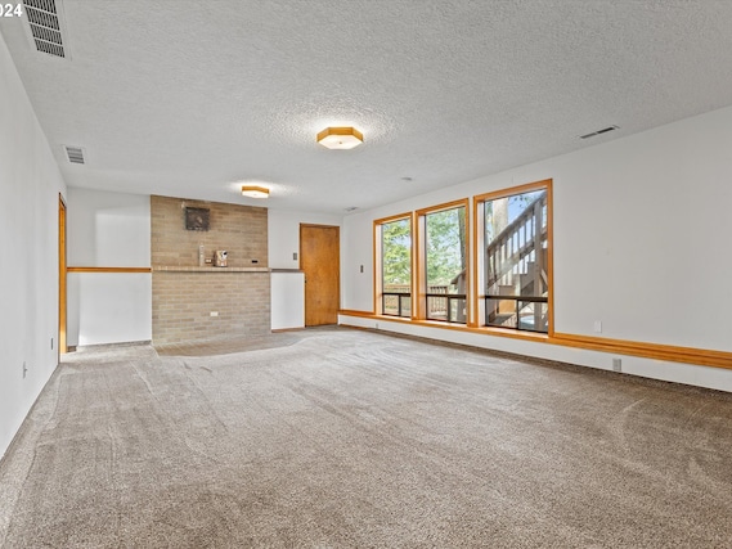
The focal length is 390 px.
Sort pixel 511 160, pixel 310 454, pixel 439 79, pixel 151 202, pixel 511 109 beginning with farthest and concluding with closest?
pixel 151 202 → pixel 511 160 → pixel 511 109 → pixel 439 79 → pixel 310 454

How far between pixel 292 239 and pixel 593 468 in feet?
24.4

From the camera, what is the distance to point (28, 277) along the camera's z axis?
3.30 m

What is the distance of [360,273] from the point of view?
8.82 metres

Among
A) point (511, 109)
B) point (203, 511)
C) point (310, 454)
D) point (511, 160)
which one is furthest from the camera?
point (511, 160)

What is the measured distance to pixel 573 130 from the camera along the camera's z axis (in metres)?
4.01

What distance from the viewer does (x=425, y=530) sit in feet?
5.36

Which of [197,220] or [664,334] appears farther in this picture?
[197,220]

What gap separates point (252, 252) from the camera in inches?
322

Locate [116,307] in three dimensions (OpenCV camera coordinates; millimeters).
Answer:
(-4203, 562, 6657)

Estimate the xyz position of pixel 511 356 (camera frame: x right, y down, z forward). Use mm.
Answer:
(1991, 1124, 5260)

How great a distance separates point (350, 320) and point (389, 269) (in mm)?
1596

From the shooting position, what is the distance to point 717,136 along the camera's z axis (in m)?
3.52

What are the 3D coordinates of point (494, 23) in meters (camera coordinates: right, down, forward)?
(0.78, -1.52, 2.33)

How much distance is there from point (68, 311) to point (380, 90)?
611cm

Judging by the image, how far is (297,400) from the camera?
135 inches

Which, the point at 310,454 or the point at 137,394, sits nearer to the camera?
the point at 310,454

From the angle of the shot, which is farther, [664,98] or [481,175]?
[481,175]

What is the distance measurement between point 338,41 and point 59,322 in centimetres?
547

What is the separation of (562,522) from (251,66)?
3.28 m

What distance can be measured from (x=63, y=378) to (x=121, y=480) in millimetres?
3106

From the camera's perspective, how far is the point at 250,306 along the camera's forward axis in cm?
798

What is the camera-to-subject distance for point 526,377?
4.18 meters
